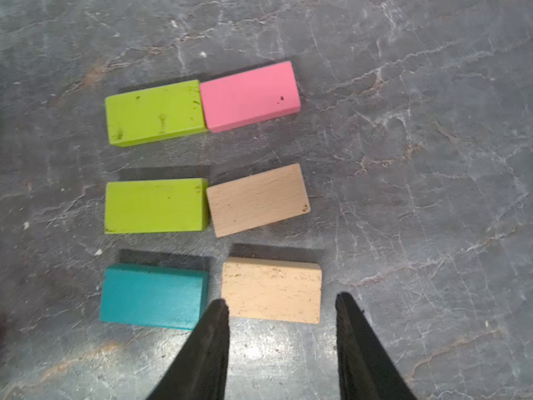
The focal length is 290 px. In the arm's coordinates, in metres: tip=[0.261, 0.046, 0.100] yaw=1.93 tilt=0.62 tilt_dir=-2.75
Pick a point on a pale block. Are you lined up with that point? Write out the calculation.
Pale block: pixel (272, 289)
Spot straight below the gripper: (284, 271)
Error right in the picture: about -0.008 m
Error up in the picture: about -0.009 m
Picture right, in the arm's axes = (cos(yaw), sin(yaw)) = (cos(1.93), sin(1.93)) = (-0.352, 0.936)
Picture up, in the arm's axes = (-sin(yaw), cos(yaw)) = (-0.936, -0.352)
Move = error right * picture right + error up * picture up = -0.008 * (-0.352, 0.936) + (-0.009) * (-0.936, -0.352) = (0.011, -0.004) m
Target = tip + move = (0.261, 0.046) + (0.011, -0.004) = (0.272, 0.042) m
Distance to move = sqrt(0.011^2 + (-0.004)^2) = 0.012 m
Lined up (within 0.02 m)? 0.012 < 0.02, so yes
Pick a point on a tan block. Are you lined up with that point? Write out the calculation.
Tan block: pixel (259, 199)
Spot straight below the gripper: (284, 271)
Error right in the picture: about -0.016 m
Error up in the picture: about 0.040 m
Picture right, in the arm's axes = (cos(yaw), sin(yaw)) = (cos(1.93), sin(1.93)) = (-0.352, 0.936)
Picture up, in the arm's axes = (-sin(yaw), cos(yaw)) = (-0.936, -0.352)
Move = error right * picture right + error up * picture up = -0.016 * (-0.352, 0.936) + 0.040 * (-0.936, -0.352) = (-0.032, -0.029) m
Target = tip + move = (0.261, 0.046) + (-0.032, -0.029) = (0.229, 0.017) m
Distance to move = sqrt((-0.032)^2 + (-0.029)^2) = 0.043 m
Lined up (within 0.02 m)? 0.043 >= 0.02, so no
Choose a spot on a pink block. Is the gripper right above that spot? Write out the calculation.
Pink block: pixel (249, 96)
Spot straight below the gripper: (284, 271)
Error right in the picture: about -0.022 m
Error up in the picture: about 0.100 m
Picture right, in the arm's axes = (cos(yaw), sin(yaw)) = (cos(1.93), sin(1.93)) = (-0.352, 0.936)
Picture up, in the arm's axes = (-sin(yaw), cos(yaw)) = (-0.936, -0.352)
Move = error right * picture right + error up * picture up = -0.022 * (-0.352, 0.936) + 0.100 * (-0.936, -0.352) = (-0.086, -0.056) m
Target = tip + move = (0.261, 0.046) + (-0.086, -0.056) = (0.175, -0.010) m
Distance to move = sqrt((-0.086)^2 + (-0.056)^2) = 0.103 m
Lined up (within 0.02 m)? 0.103 >= 0.02, so no
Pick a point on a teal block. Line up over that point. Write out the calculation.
Teal block: pixel (152, 296)
Spot straight below the gripper: (284, 271)
Error right in the picture: about -0.079 m
Error up in the picture: about -0.014 m
Picture right, in the arm's axes = (cos(yaw), sin(yaw)) = (cos(1.93), sin(1.93)) = (-0.352, 0.936)
Picture up, in the arm's axes = (-sin(yaw), cos(yaw)) = (-0.936, -0.352)
Move = error right * picture right + error up * picture up = -0.079 * (-0.352, 0.936) + (-0.014) * (-0.936, -0.352) = (0.041, -0.069) m
Target = tip + move = (0.261, 0.046) + (0.041, -0.069) = (0.302, -0.023) m
Distance to move = sqrt(0.041^2 + (-0.069)^2) = 0.080 m
Already lined up (within 0.02 m)? 0.080 >= 0.02, so no
